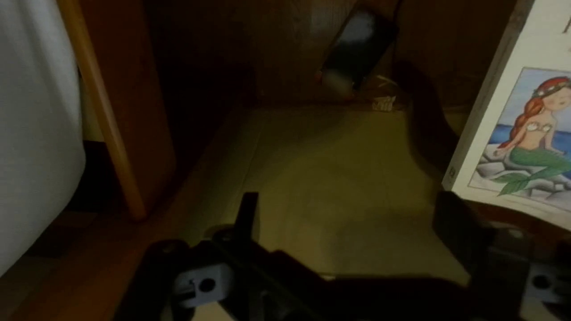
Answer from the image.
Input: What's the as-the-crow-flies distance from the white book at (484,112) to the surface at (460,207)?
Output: Approx. 16.4 cm.
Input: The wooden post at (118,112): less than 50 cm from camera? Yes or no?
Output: Yes.
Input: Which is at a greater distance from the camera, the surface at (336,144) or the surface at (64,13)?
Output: The surface at (336,144).
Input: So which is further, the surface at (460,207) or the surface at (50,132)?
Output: The surface at (50,132).
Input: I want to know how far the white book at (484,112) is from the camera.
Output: Approx. 26.6 cm.
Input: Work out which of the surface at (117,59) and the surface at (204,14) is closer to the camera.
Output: The surface at (117,59).
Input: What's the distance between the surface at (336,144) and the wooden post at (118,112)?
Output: Approx. 46.1 cm.
